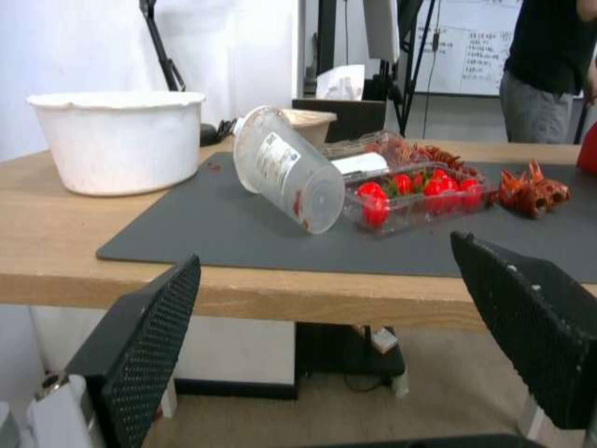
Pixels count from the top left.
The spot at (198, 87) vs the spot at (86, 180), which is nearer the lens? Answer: the spot at (86, 180)
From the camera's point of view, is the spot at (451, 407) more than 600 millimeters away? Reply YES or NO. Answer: YES
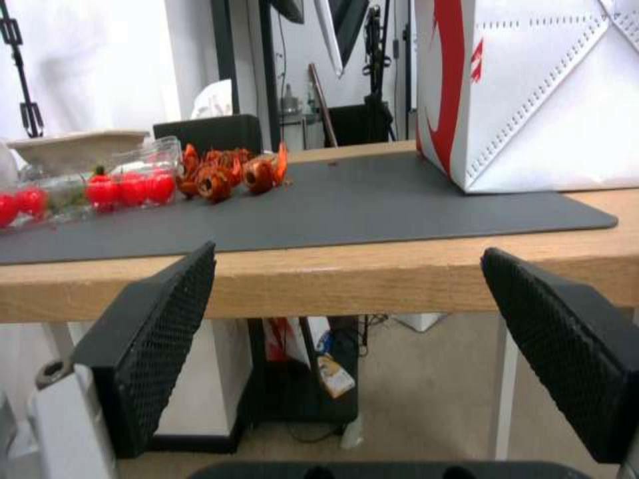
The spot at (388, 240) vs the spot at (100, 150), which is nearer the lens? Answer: the spot at (388, 240)
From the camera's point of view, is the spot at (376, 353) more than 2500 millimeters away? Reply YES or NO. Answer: NO
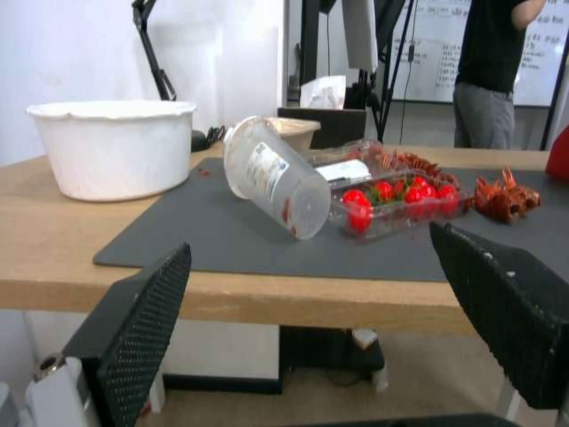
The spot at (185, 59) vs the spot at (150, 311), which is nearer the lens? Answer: the spot at (150, 311)
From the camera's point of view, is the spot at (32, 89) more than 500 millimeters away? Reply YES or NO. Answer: YES
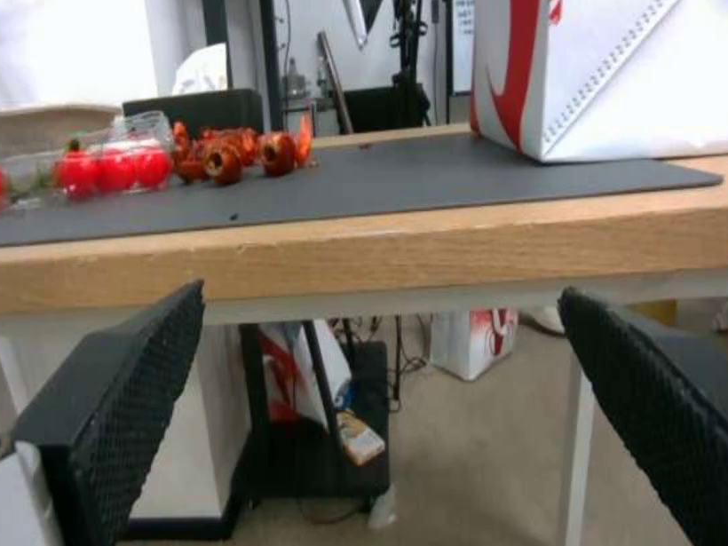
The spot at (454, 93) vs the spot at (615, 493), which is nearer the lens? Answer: the spot at (615, 493)
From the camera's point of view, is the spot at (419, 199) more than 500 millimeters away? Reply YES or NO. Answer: NO
